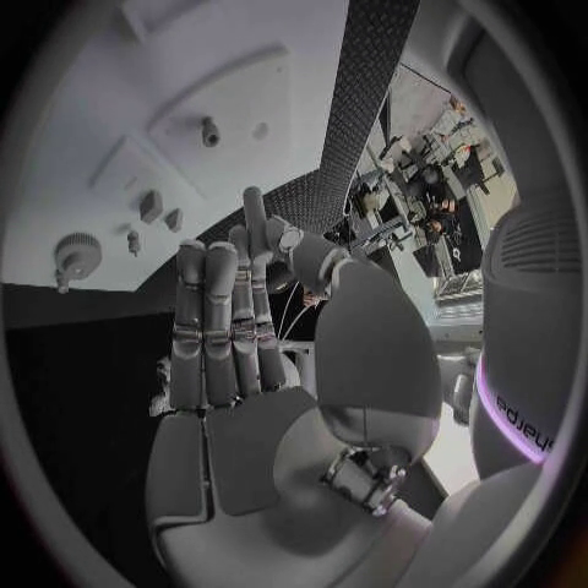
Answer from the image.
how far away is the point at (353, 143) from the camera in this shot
Estimated at 20.5 cm.
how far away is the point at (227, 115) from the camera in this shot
Estimated at 9.7 cm.
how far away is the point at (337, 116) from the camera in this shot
Estimated at 14.8 cm.
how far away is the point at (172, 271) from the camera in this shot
Estimated at 27.7 cm.
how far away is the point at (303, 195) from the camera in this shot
Estimated at 28.8 cm.
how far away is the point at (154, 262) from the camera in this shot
Estimated at 21.5 cm.
